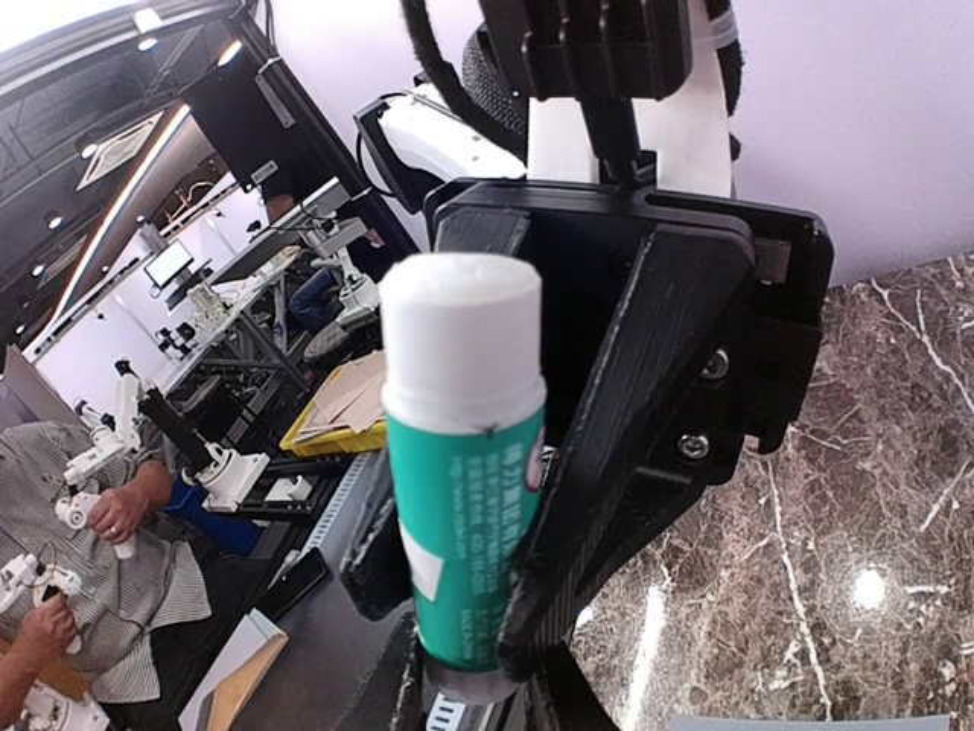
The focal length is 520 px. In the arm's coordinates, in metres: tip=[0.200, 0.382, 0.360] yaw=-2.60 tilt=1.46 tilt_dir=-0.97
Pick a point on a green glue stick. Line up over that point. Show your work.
Green glue stick: at (464, 392)
Where the gripper would land: (474, 631)
Gap right in the image ≈ 0.029 m
Gap up in the image ≈ -0.007 m (measured parallel to the ground, though from here the point appears above the landing spot)
Image right, in the arm's axes = (cos(yaw), sin(yaw)) = (cos(-2.60), sin(-2.60)) = (-0.857, -0.516)
Image up, in the arm's axes = (-sin(yaw), cos(yaw)) = (0.516, -0.857)
Move = gap right × image right + gap up × image up = 0.029 × (-0.857, -0.516) + (-0.007) × (0.516, -0.857) = (-0.028, -0.009) m
Target = tip + move = (0.200, 0.382) + (-0.028, -0.009) = (0.172, 0.373) m
Length of the move = √((-0.028)² + (-0.009)²) = 0.029 m
Lined up already (within 0.02 m)? 0.029 ≥ 0.02, so no
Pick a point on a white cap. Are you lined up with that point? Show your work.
White cap: at (461, 312)
Where the gripper would land: (474, 631)
Gap right in the image ≈ 0.034 m (measured parallel to the ground, though from here the point appears left of the landing spot)
Gap up in the image ≈ -0.005 m (measured parallel to the ground, though from here the point appears above the landing spot)
Image right, in the arm's axes = (cos(yaw), sin(yaw)) = (cos(-2.60), sin(-2.60)) = (-0.857, -0.516)
Image up, in the arm's axes = (-sin(yaw), cos(yaw)) = (0.516, -0.857)
Move = gap right × image right + gap up × image up = 0.034 × (-0.857, -0.516) + (-0.005) × (0.516, -0.857) = (-0.032, -0.013) m
Target = tip + move = (0.200, 0.382) + (-0.032, -0.013) = (0.168, 0.369) m
Length of the move = √((-0.032)² + (-0.013)²) = 0.035 m
Lined up (within 0.02 m)? 0.035 ≥ 0.02, so no
